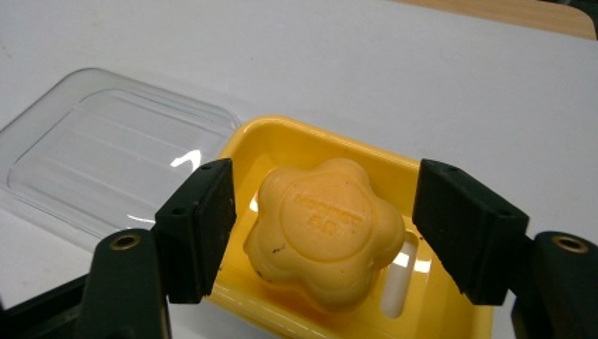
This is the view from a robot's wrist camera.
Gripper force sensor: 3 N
Does the yellow flower-shaped soap at column 325, row 232 or the yellow dish at column 296, row 141 sit farther from the camera? the yellow dish
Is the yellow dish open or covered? Open, with no cover on it
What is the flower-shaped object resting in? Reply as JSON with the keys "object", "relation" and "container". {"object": "flower-shaped soap", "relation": "in", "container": "yellow dish"}
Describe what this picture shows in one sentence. A black two-fingered gripper is positioned over a yellow dish holding a flower-shaped yellow-orange soap, with a clear plastic lid lying nearby on a white surface.
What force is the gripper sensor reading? 3 N
